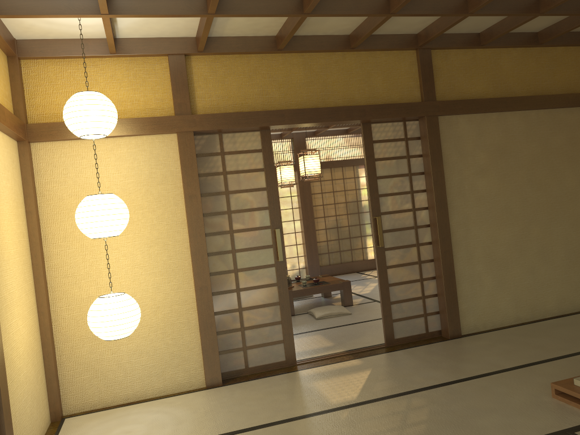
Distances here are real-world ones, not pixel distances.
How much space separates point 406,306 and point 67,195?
3.33m

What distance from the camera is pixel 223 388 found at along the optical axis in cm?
427

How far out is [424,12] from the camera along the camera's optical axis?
405 centimetres

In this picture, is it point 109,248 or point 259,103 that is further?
point 259,103

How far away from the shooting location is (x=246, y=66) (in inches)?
179

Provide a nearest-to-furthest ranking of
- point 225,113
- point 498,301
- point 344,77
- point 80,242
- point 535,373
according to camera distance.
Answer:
point 535,373
point 80,242
point 225,113
point 344,77
point 498,301

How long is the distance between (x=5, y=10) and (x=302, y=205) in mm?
7323

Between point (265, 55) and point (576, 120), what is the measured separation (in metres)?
3.53

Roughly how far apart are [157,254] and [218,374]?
117 centimetres

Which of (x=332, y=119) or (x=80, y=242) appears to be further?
(x=332, y=119)

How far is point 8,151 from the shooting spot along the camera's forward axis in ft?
11.9

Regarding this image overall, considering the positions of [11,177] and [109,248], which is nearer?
[11,177]

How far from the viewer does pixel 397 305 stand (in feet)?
16.6

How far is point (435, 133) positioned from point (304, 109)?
138 centimetres

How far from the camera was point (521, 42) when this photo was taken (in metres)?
5.27

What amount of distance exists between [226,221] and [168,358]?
4.26 ft

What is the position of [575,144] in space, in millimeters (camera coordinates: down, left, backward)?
(-807, -3136, -5523)

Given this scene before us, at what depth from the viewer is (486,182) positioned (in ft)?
17.1

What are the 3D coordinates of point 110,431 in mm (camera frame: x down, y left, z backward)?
(1549, 1295, -3628)

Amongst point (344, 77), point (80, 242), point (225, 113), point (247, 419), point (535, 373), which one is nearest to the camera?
point (247, 419)

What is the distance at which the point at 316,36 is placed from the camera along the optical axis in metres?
4.65

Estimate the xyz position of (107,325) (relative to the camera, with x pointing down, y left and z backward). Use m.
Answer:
(0.73, 1.23, -3.39)

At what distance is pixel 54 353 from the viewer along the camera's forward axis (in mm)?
4022
